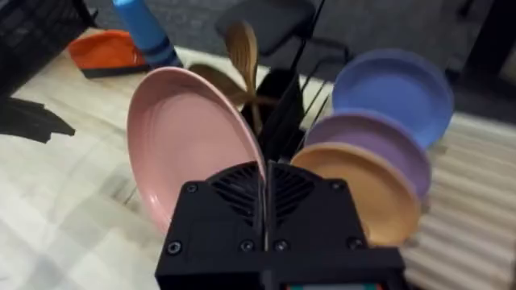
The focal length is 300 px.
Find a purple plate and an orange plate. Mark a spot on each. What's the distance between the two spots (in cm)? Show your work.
Purple plate: pixel (379, 145), depth ≈ 40.0 cm
Orange plate: pixel (371, 189), depth ≈ 38.5 cm
Difference in the image plane ≈ 6.0 cm
Depth difference = 40.0 - 38.5 = 1.5 cm
Distance = sqrt(difference in the image plane^2 + depth difference^2) = sqrt(6.0^2 + 1.5^2) = 6.2 cm
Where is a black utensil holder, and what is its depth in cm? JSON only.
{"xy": [281, 105], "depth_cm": 45.8}
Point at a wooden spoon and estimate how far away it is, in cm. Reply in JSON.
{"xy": [241, 55], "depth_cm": 45.9}
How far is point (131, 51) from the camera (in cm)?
74.8
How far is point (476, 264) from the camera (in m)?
0.401
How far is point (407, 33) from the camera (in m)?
1.910
